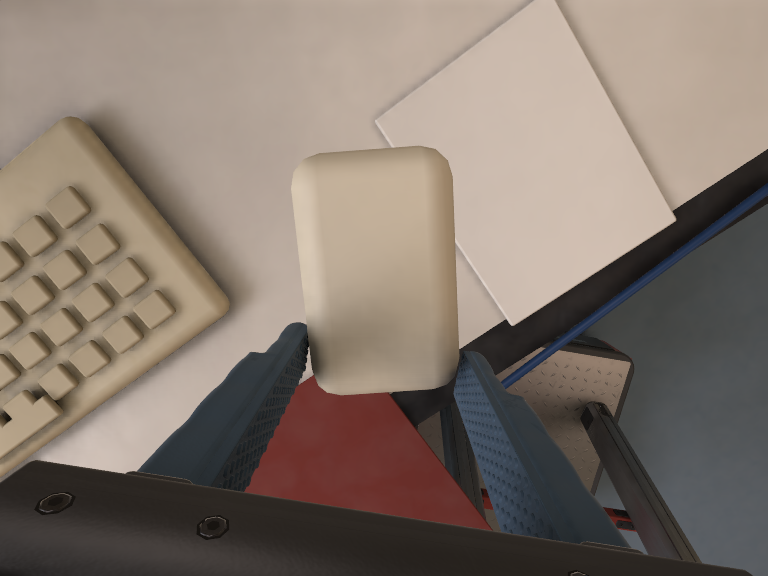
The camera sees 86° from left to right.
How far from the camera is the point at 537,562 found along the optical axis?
0.221 ft

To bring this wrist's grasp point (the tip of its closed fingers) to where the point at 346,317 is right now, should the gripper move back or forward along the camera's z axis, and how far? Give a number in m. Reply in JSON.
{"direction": "back", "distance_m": 0.030}

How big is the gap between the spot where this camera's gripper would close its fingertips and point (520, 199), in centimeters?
28.4

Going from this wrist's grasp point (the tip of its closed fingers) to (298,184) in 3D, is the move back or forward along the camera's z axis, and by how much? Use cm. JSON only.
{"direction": "back", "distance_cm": 3.8}

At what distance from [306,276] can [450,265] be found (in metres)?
0.06

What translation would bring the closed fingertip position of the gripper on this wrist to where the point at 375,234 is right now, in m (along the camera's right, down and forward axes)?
(-0.003, -0.058, -0.037)

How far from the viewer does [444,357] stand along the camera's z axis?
0.593ft

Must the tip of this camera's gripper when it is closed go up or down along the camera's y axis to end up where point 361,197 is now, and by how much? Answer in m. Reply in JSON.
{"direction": "up", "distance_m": 0.072}

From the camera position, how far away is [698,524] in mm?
1365

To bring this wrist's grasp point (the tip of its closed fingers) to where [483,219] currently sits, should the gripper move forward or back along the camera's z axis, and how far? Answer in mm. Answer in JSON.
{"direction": "forward", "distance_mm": 218}

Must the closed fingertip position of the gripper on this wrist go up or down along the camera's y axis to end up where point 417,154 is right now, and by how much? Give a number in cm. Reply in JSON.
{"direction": "up", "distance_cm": 9.0}

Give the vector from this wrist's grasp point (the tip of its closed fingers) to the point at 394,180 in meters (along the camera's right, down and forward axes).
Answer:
(0.004, -0.079, -0.041)

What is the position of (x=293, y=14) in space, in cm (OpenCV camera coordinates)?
(-8.6, -25.9, 38.9)

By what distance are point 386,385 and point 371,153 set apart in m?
0.10

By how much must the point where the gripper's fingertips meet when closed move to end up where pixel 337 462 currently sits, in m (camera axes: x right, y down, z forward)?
(-0.055, 0.170, 0.279)

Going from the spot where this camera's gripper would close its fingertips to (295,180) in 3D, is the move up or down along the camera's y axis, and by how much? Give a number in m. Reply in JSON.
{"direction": "up", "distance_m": 0.080}

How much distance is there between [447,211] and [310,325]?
0.252 feet

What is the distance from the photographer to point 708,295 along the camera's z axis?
1203 millimetres

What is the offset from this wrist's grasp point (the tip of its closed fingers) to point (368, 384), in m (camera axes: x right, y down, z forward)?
(-0.007, 0.007, -0.022)

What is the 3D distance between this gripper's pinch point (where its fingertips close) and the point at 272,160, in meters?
0.29
